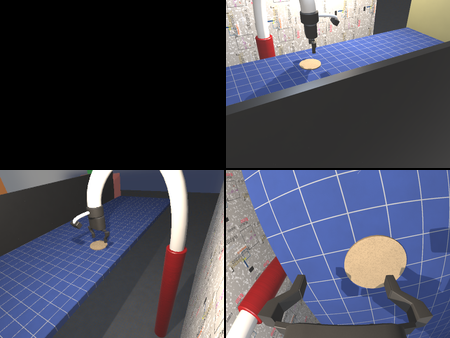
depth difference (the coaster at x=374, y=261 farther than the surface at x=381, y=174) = 0.057 meters
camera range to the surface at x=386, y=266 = 0.190 meters
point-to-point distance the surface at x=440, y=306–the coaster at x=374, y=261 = 0.239 meters
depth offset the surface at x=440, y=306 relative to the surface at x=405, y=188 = 0.107 meters
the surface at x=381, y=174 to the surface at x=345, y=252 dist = 0.115 meters
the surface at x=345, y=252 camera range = 0.189 meters
